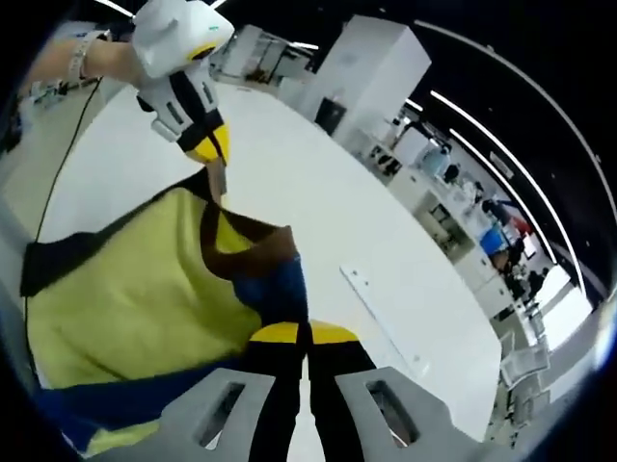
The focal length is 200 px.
(1) Work out how far the surface at x=254, y=192 is from the surface at x=444, y=336. Measure in cm. Digits only.
Solution: 59.2
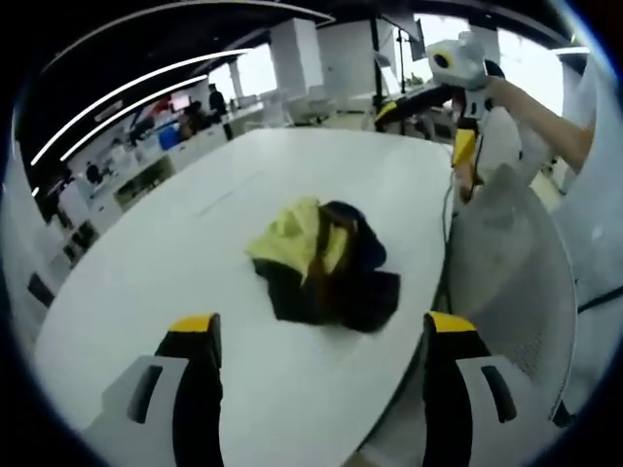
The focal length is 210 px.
(2) Work out how far the surface at x=479, y=125 is from the surface at x=335, y=354. Measure in cm. Digits only.
Solution: 32.3
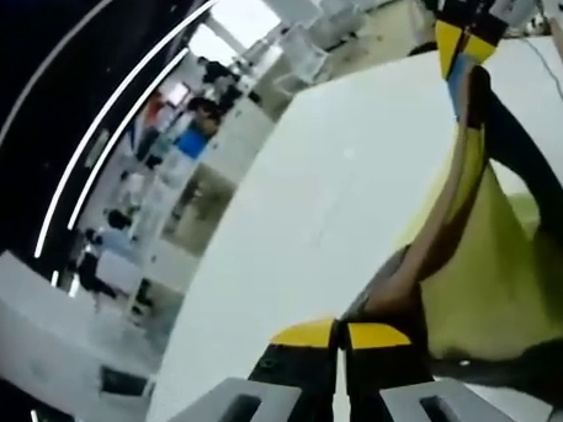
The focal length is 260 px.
(3) Work out how far the surface at x=355, y=207 is from the surface at x=393, y=113. Measure in cm. Digits only.
Solution: 30.5
